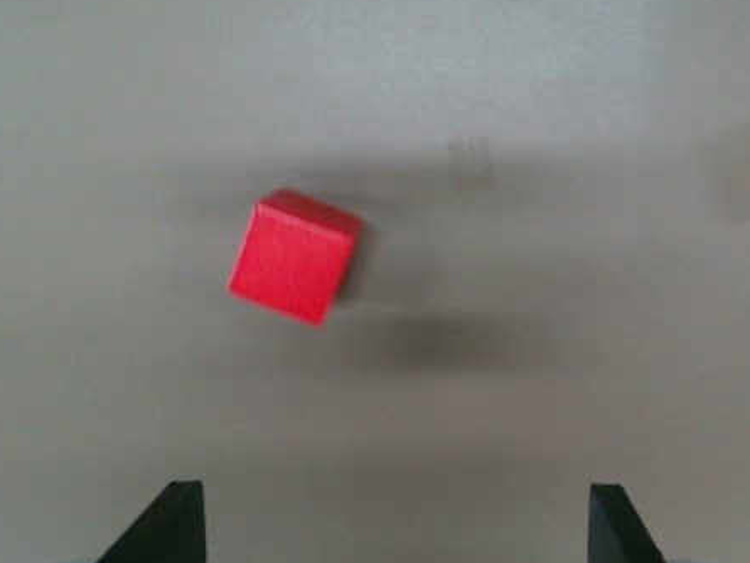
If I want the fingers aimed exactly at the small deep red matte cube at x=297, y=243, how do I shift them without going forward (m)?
0.058 left, then 0.053 up
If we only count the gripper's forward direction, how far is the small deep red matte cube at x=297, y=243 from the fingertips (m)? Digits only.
0.154
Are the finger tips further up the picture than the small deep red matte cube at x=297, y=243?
no
